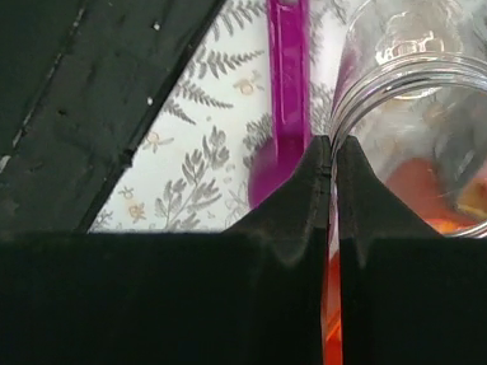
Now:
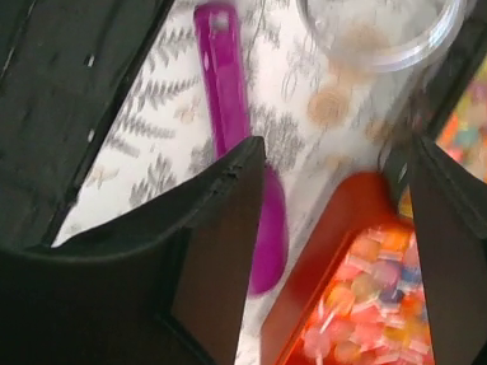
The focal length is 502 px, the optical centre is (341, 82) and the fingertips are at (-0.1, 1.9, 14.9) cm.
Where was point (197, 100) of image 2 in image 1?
[259, 71]
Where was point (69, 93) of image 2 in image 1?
[133, 56]
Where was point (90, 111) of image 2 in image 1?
[152, 76]
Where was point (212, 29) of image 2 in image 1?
[281, 2]
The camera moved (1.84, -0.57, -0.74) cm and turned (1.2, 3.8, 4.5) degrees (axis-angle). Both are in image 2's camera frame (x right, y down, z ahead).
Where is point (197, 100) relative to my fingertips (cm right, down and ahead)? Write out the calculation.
Same point in image 1: (259, 71)
Lens distortion: small
Without the rotation = (259, 71) rotated by (-1.2, -3.8, -4.5) degrees = (224, 89)
Parallax in x = 224 - 197 = 27 px
Pixels from centre = 224 - 341 = -117 px
Depth = (focal length * move right - pixels from centre * move ahead) / parallax = (502 * 1.84 - (-117) * (-0.74)) / 27 = (923.68 - 86.58) / 27 = 837.1 / 27 = 31.0 cm
Right of the camera = (x - centre x) * depth / focal length = (197 - 341) * 31.0 / 502 = -8.9 cm
Down from the camera = (y - centre y) * depth / focal length = (100 - 82) * 31.0 / 502 = 1.1 cm
Offset = (right, down, depth) - fingertips = (-8.9, 1.1, 31.0) - (-0.1, 1.9, 14.9) = (-8.8, -0.8, 16.1) cm
Between the fingers? no
